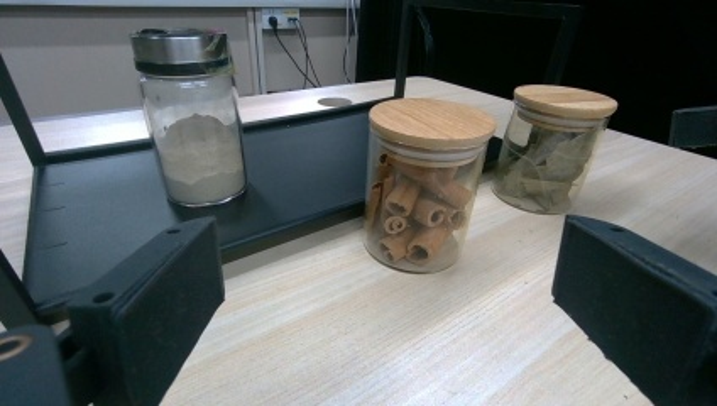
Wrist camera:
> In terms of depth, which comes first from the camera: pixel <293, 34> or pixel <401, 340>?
Pixel <401, 340>
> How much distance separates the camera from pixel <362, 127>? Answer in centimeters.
44.2 cm
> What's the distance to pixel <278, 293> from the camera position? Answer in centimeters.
20.4 cm
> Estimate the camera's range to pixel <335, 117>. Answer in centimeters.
47.1 cm
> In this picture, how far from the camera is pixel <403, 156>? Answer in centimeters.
19.6 cm
